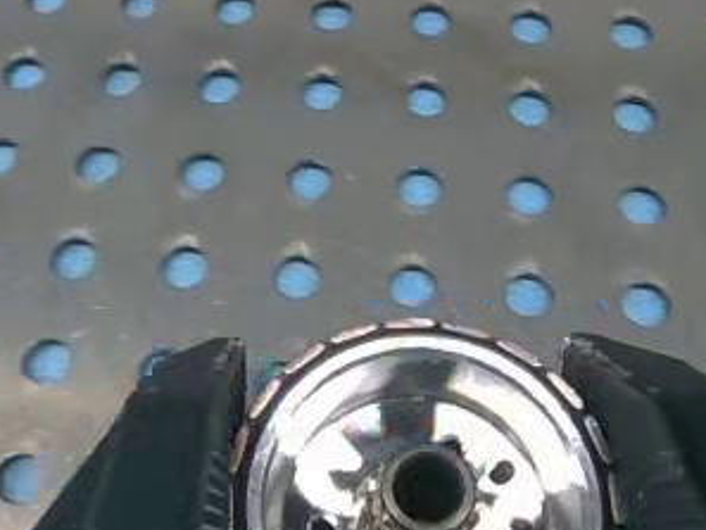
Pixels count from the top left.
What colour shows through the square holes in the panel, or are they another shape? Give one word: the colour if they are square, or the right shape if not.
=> Round
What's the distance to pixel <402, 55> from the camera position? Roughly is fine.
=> 17 cm
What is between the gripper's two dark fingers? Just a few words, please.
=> A shiny round metal part
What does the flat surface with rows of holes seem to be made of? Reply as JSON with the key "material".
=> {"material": "metal"}
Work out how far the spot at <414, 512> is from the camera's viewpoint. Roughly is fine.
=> 9 cm
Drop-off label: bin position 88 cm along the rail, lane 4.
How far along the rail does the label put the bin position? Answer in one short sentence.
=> The label puts the bin position 88 cm along the rail.
